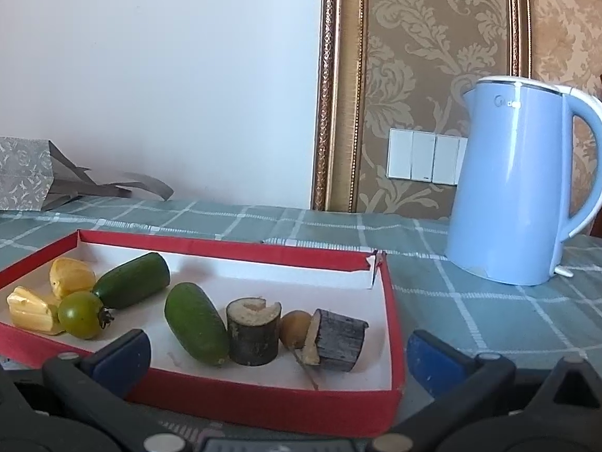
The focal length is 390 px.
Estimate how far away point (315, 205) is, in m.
0.705
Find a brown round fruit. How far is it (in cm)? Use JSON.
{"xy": [294, 325], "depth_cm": 25.4}
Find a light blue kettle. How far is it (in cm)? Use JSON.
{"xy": [512, 224], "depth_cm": 37.9}
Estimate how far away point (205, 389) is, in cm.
18.2
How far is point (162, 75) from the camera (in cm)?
77.3
